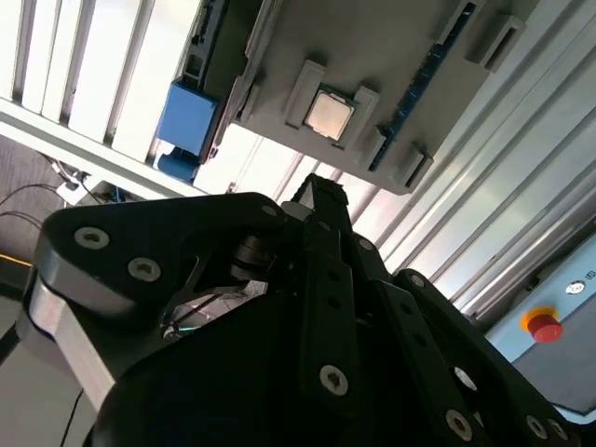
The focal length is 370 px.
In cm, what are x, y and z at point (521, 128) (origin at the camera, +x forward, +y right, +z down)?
(31.8, 19.6, -8.2)

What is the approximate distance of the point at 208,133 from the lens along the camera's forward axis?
0.166 meters

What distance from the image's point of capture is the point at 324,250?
4.27 inches

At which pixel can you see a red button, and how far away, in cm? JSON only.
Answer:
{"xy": [543, 327], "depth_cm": 36.5}

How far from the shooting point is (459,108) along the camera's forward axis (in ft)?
0.995

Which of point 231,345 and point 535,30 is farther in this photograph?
point 535,30

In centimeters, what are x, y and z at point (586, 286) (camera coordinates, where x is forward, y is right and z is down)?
(36.0, 28.6, 6.4)

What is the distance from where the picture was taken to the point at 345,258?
12.3 centimetres

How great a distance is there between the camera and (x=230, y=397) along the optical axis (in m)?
0.061

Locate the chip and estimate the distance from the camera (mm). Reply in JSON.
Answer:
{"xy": [329, 114], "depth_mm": 299}

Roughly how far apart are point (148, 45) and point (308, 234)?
0.263 metres

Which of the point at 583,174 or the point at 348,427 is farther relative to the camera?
the point at 583,174

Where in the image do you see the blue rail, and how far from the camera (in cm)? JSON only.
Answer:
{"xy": [186, 121], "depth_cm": 16.2}

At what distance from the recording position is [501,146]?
327mm

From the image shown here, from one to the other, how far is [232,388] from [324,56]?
273mm

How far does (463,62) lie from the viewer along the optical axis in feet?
0.927

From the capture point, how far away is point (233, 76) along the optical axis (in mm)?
155

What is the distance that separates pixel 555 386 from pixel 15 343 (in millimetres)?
1291

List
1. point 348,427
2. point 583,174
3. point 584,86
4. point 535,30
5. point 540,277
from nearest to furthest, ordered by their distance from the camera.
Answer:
point 348,427 < point 535,30 < point 584,86 < point 583,174 < point 540,277

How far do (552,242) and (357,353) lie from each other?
398mm
